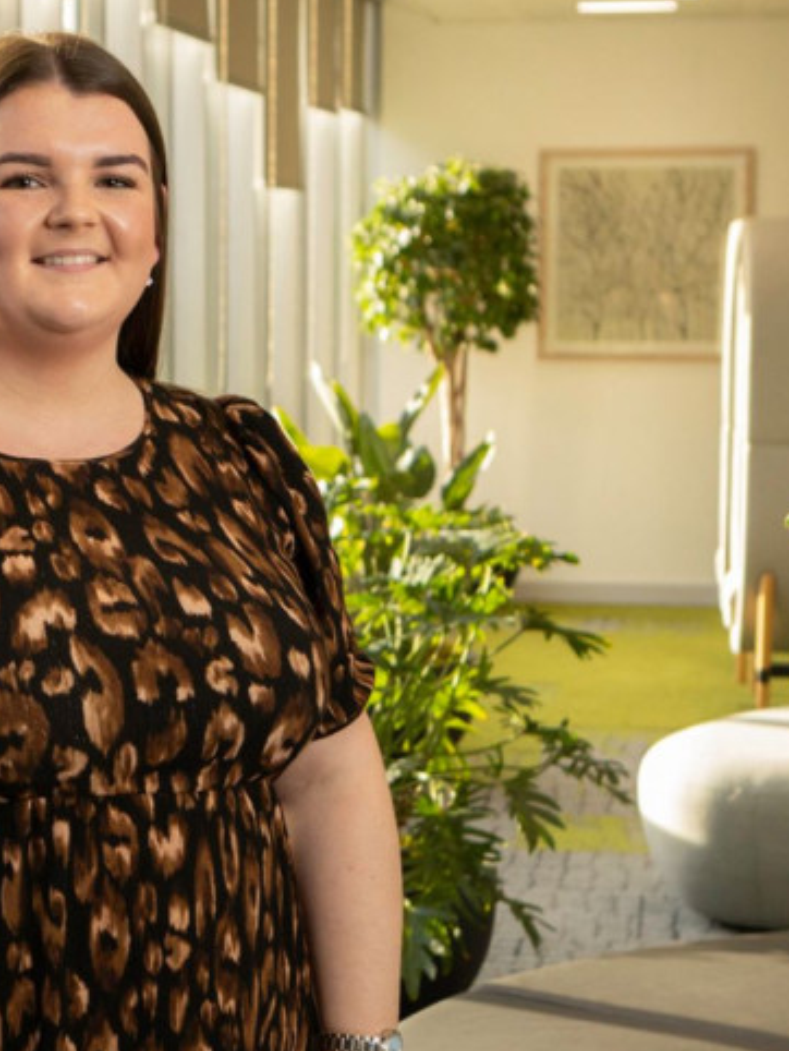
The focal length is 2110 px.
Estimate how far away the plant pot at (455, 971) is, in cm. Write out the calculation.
Edges: (494, 913), (403, 1018)
True span ≈ 28.0 cm
Span in the image = √((494 - 403)² + (1018 - 913)²) = 139 px
Depth = focal length × true span / span in the image = 2110 × 28.0 / 139 = 425.0 cm
